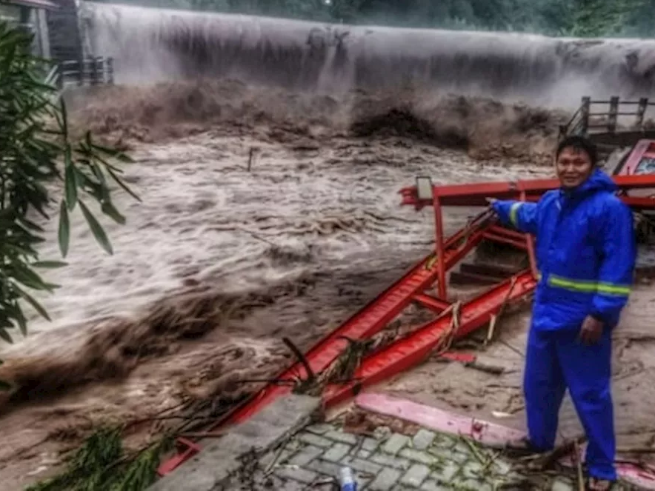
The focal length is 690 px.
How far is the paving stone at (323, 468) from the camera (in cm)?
331.6
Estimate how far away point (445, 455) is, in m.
3.457
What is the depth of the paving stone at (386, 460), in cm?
338.5
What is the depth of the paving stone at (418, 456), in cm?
343.0
